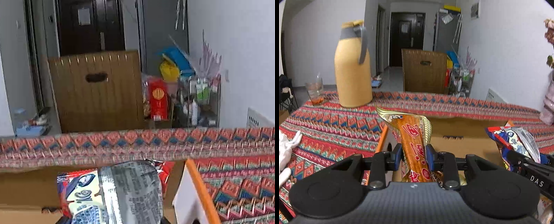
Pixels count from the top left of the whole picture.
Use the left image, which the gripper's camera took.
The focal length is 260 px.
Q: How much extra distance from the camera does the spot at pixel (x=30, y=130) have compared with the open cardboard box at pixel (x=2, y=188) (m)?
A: Estimated 2.36 metres.
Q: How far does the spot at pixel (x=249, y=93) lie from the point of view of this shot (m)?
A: I'd say 1.44 metres.
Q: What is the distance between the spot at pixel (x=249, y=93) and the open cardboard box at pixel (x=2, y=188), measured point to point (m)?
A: About 1.43 metres, straight-line.
